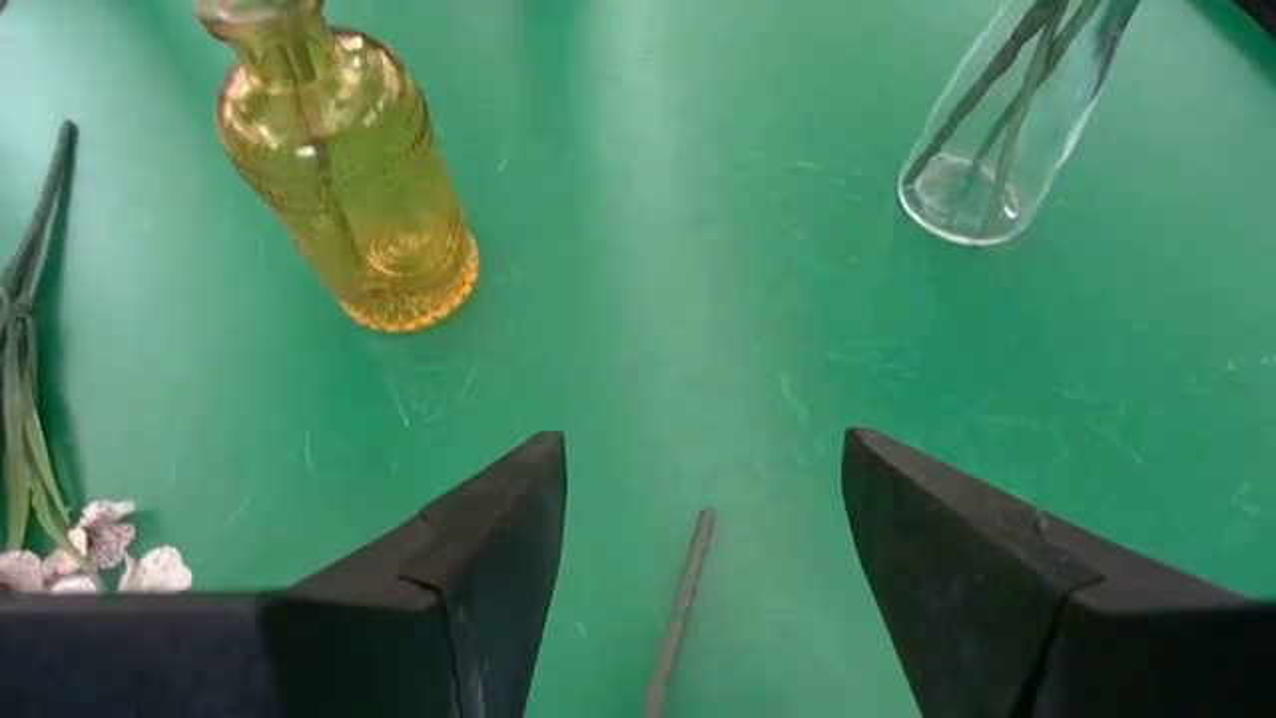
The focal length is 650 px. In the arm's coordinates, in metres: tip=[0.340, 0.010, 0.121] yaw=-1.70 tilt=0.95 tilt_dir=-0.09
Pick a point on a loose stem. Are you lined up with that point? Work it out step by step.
Loose stem: at (682, 607)
Where the gripper would land if it went straight down: (691, 619)
Error right in the picture: about -0.002 m
Error up in the picture: about 0.004 m
Picture right, in the arm's axes = (cos(yaw), sin(yaw)) = (cos(-1.70), sin(-1.70)) = (-0.129, -0.992)
Picture up, in the arm's axes = (-sin(yaw), cos(yaw)) = (0.992, -0.129)
Move = error right * picture right + error up * picture up = -0.002 * (-0.129, -0.992) + 0.004 * (0.992, -0.129) = (0.004, 0.001) m
Goal = tip + move = (0.340, 0.010) + (0.004, 0.001) = (0.344, 0.011) m
Length of the move = sqrt(0.004^2 + 0.001^2) = 0.004 m
Lined up (within 0.02 m)? 0.004 < 0.02, so yes
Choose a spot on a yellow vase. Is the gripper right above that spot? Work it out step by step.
Yellow vase: at (353, 184)
Where the gripper would land if it went straight down: (691, 619)
Error right in the picture: about -0.104 m
Error up in the picture: about 0.115 m
Picture right, in the arm's axes = (cos(yaw), sin(yaw)) = (cos(-1.70), sin(-1.70)) = (-0.129, -0.992)
Picture up, in the arm's axes = (-sin(yaw), cos(yaw)) = (0.992, -0.129)
Move = error right * picture right + error up * picture up = -0.104 * (-0.129, -0.992) + 0.115 * (0.992, -0.129) = (0.127, 0.088) m
Goal = tip + move = (0.340, 0.010) + (0.127, 0.088) = (0.467, 0.098) m
Length of the move = sqrt(0.127^2 + 0.088^2) = 0.155 m
Lined up (within 0.02 m)? 0.155 >= 0.02, so no
